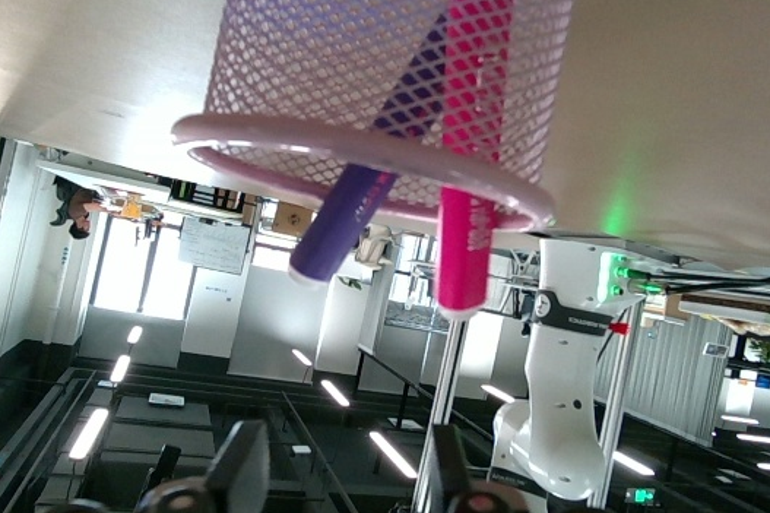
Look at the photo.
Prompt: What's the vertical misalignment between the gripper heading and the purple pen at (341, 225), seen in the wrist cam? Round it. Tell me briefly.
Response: I'd say 3 inches up.

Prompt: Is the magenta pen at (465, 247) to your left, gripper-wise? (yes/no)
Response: No

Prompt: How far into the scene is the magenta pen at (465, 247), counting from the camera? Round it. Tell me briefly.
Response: Estimated at 5 inches.

